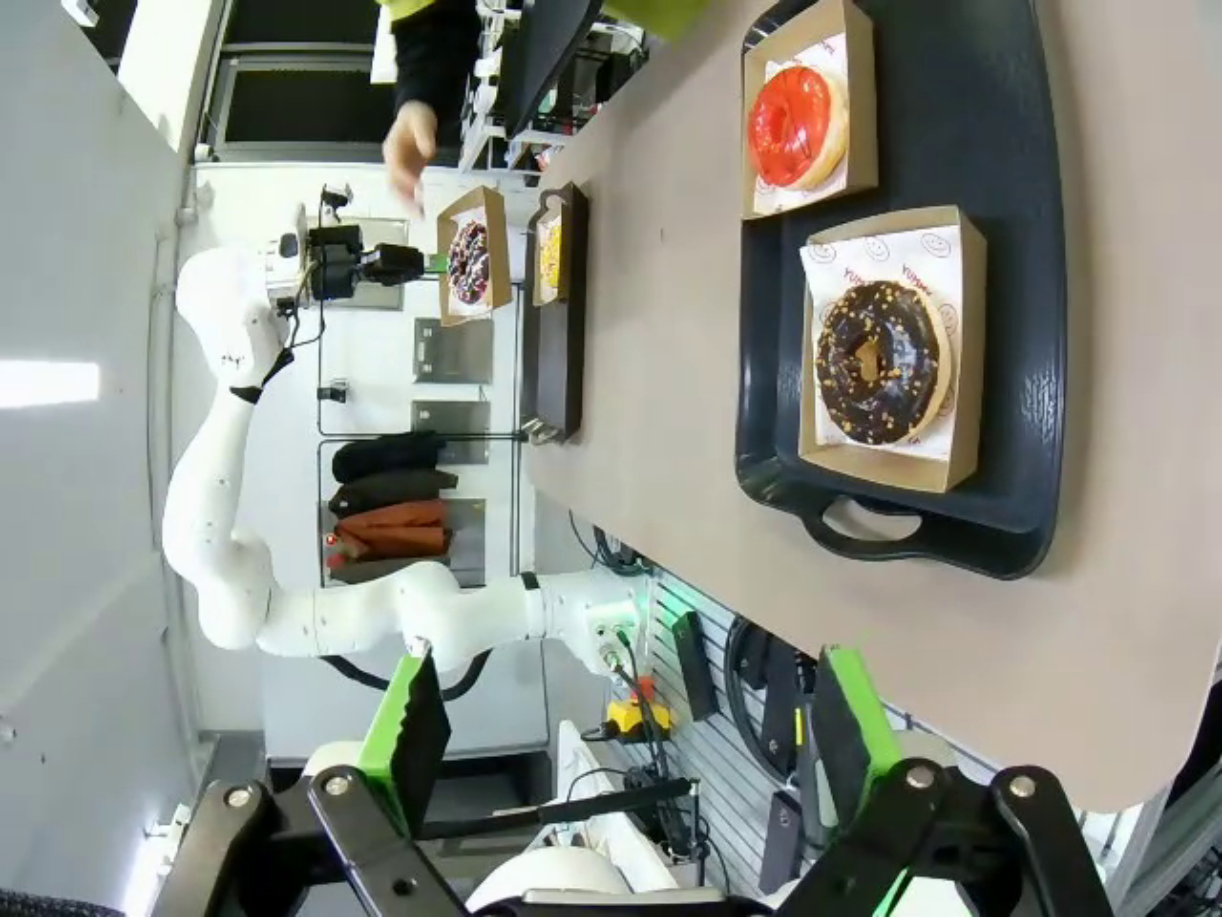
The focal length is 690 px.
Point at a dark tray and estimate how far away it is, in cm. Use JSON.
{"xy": [541, 358], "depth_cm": 117.3}
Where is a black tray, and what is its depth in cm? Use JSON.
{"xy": [965, 106], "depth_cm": 31.7}
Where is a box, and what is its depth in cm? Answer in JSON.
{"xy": [930, 266], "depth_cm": 33.2}
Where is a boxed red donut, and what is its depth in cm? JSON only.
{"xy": [892, 352], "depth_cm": 35.1}
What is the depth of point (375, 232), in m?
4.176
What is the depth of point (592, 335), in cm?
93.0
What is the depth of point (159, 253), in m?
3.547
